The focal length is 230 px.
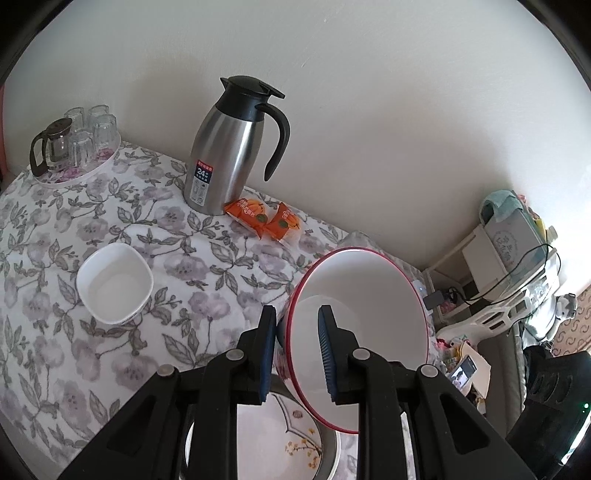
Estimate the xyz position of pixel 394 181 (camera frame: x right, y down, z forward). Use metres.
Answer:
(0.260, -0.189, 0.527)

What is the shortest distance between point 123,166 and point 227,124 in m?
0.31

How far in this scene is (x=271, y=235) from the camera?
461mm

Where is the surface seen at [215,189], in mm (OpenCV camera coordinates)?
(-146, -121, 393)

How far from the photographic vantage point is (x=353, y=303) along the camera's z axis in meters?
0.18

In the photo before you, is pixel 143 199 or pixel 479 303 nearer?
pixel 143 199

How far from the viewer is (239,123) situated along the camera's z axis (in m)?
0.32

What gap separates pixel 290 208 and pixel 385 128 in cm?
31.1

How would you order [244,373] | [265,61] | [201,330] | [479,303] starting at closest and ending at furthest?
[244,373] → [201,330] → [265,61] → [479,303]

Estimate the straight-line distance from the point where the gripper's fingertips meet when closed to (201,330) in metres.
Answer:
0.24

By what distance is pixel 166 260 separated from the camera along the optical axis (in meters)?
0.34

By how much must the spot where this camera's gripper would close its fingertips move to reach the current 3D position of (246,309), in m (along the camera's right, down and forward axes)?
(-0.080, 0.058, 0.235)

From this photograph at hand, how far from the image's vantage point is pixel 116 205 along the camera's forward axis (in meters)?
0.34

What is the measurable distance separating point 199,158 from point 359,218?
45.1 centimetres

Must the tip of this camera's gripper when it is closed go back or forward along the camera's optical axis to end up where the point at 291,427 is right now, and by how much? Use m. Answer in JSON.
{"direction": "forward", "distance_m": 0.117}

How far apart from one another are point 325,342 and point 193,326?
0.28 metres

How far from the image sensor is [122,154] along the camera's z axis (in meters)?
0.41

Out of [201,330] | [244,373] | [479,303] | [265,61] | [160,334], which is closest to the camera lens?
[244,373]

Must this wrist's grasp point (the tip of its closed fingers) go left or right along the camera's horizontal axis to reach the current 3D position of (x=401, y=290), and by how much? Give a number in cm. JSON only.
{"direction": "right", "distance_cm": 8.0}

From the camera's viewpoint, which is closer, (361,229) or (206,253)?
(206,253)

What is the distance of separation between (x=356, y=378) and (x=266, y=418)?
10.09 inches

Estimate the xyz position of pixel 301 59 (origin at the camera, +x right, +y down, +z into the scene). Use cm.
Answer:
(1.5, -39.2, 33.3)

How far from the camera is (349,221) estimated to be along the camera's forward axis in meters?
0.63

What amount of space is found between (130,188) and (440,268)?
0.99 metres

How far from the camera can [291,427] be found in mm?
247

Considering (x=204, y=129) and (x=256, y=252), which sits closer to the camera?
(x=204, y=129)

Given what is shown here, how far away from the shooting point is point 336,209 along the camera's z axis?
0.60 metres
